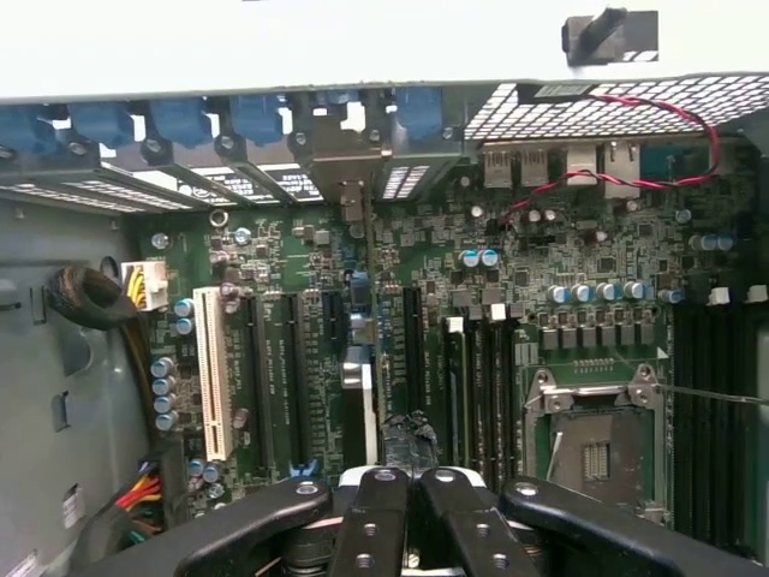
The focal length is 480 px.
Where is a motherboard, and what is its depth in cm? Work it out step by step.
Pixel: (517, 339)
Endpoints: (152, 365), (673, 337)
Apparent span = sqrt((673 - 152)**2 + (365 - 337)**2) = 522 px
Real span ~ 27.3 cm
Depth = focal length * real span / apparent span = 480 * 27.3 / 522 = 25.1 cm
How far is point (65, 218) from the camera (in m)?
0.191
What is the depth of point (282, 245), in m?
0.241
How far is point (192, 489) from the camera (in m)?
0.239
